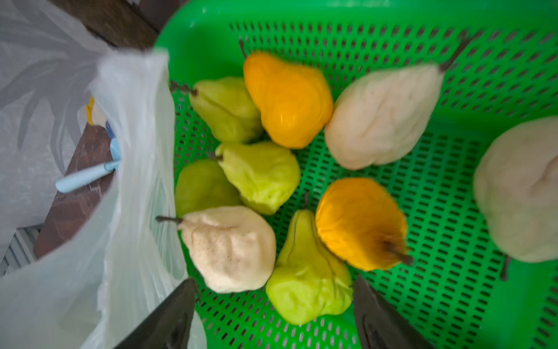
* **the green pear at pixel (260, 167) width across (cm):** 6
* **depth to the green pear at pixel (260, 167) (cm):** 17
